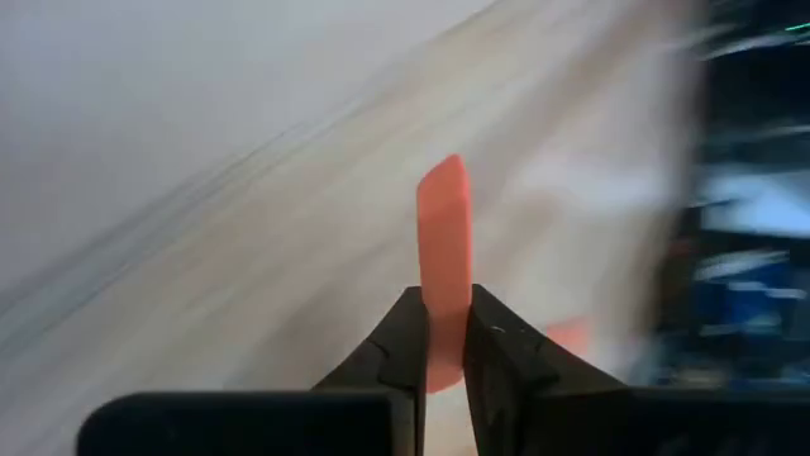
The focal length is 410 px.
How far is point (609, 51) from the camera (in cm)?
25.7
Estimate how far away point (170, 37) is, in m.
0.085
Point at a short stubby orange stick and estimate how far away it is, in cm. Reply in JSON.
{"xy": [443, 191], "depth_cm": 8.8}
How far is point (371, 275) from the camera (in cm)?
14.1
